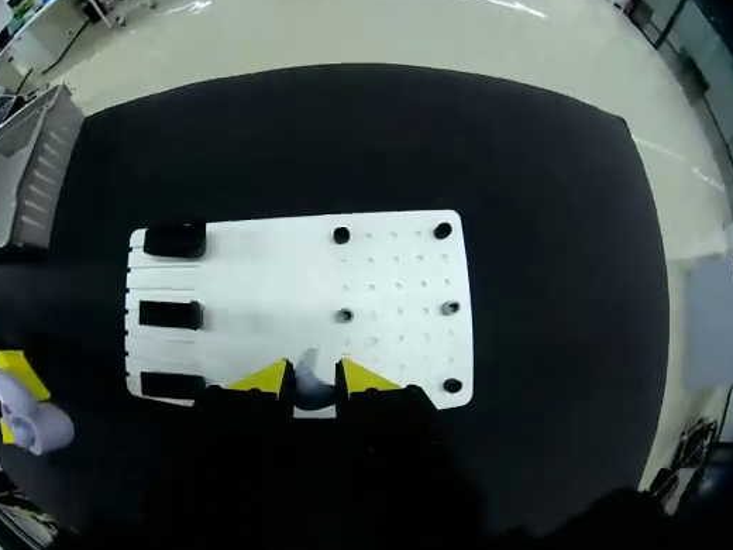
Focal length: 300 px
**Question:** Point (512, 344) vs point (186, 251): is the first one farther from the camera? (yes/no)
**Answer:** Yes.

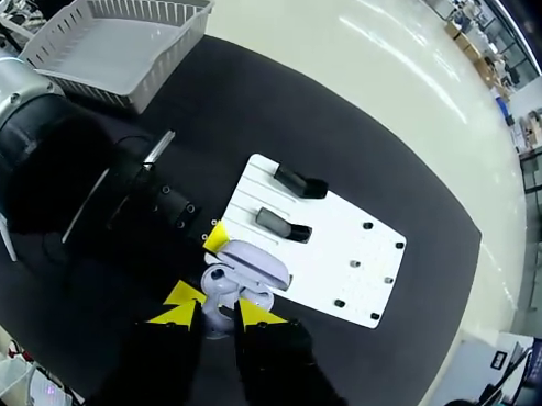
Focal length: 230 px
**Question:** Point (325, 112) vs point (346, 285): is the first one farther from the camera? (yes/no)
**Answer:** Yes.

